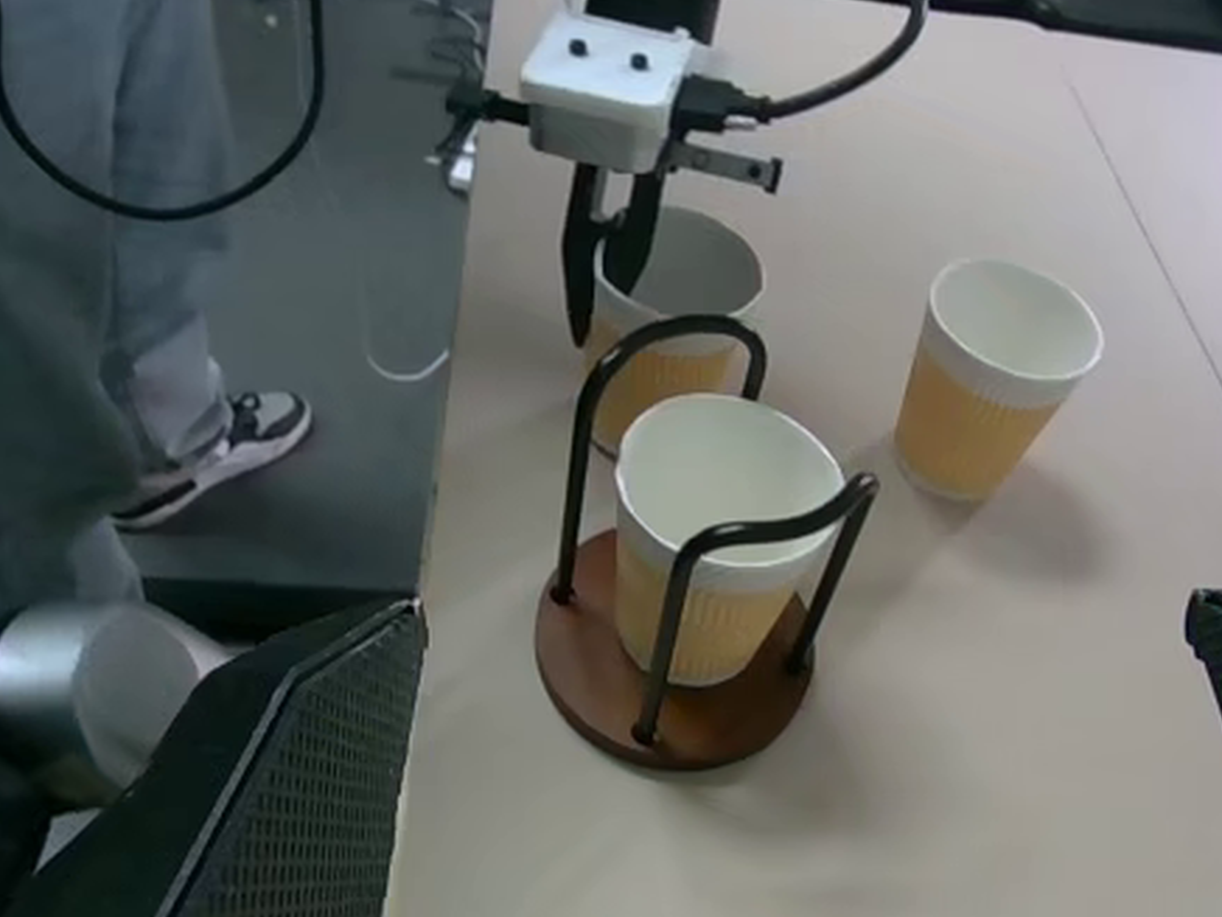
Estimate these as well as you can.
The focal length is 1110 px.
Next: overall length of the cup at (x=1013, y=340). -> 10.0 cm
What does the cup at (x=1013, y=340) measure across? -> 5.9 cm
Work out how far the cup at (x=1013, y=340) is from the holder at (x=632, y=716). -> 23.0 cm
